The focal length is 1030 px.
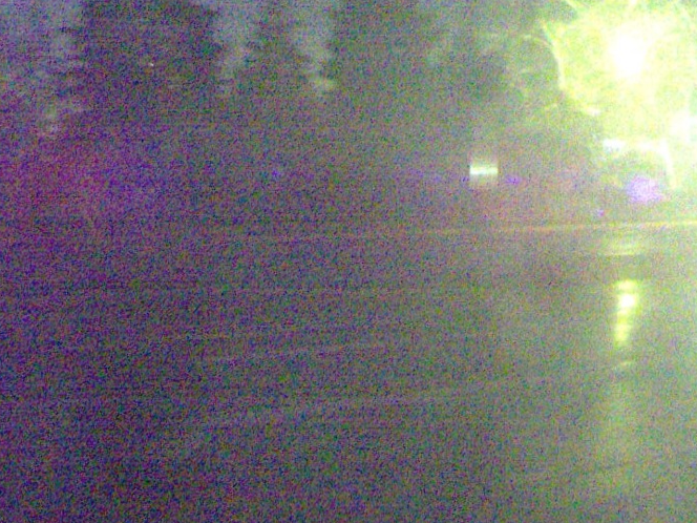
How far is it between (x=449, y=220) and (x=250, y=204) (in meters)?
13.0

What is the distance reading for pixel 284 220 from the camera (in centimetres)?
2264

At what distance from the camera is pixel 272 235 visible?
72.3 ft

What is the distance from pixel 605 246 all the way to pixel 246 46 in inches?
946

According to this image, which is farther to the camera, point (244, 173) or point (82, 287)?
point (244, 173)

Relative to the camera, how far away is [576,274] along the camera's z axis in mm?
14468

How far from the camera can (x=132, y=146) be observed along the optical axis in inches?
1025

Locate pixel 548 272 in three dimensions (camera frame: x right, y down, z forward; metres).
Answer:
(2.72, 0.13, 14.04)

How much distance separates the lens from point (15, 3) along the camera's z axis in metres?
29.7

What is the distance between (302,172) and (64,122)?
21.1ft

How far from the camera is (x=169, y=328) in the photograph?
914 cm

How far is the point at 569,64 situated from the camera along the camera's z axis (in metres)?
41.0

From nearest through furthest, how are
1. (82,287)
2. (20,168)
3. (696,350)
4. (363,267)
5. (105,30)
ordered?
(696,350) → (82,287) → (363,267) → (20,168) → (105,30)

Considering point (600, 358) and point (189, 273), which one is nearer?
point (600, 358)

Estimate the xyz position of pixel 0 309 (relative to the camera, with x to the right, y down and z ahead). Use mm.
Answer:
(-3406, 442, 10205)

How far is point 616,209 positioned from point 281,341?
75.9 ft

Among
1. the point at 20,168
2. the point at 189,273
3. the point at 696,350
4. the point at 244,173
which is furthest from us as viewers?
the point at 244,173

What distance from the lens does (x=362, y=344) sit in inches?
344

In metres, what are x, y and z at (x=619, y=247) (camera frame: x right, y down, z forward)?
(4.15, -0.22, 15.83)

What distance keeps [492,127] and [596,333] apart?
5.67 metres

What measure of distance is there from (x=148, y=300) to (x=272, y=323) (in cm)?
201

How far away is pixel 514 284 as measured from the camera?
46.4ft

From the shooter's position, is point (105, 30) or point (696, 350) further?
point (105, 30)
